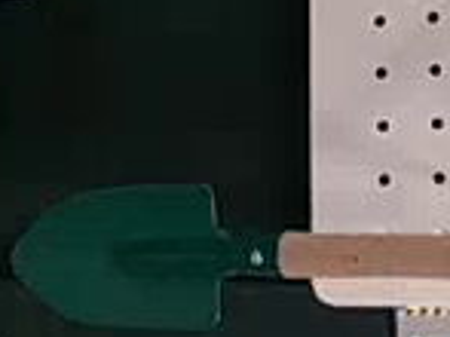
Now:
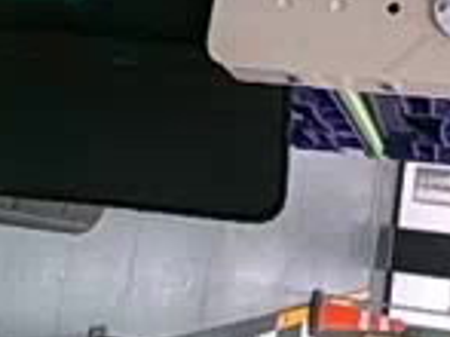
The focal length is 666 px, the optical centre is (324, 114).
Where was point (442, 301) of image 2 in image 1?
out of view
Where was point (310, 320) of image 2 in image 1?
hidden
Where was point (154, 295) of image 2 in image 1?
hidden
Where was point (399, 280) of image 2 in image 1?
hidden
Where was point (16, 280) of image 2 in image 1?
out of view
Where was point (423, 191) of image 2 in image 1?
hidden
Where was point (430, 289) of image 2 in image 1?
hidden
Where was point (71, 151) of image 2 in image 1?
out of view
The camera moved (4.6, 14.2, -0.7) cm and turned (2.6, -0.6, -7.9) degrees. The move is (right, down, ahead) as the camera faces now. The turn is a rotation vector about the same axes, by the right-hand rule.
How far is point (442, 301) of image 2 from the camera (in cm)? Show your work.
Match in image 1: out of view, so can't triangulate
Depth by eye ≈ 496.0 cm
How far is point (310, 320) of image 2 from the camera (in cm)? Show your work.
Match in image 1: hidden, so can't triangulate
Depth by eye ≈ 448.7 cm
